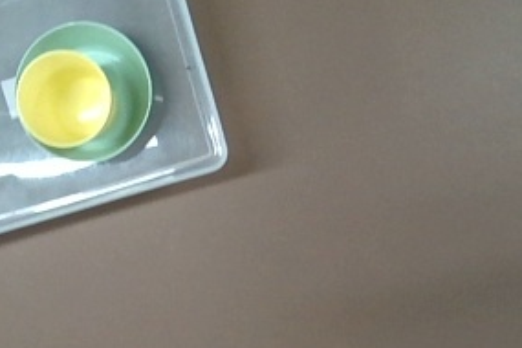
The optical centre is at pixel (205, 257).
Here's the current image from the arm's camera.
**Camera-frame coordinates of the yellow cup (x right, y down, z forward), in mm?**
-115, -136, 574

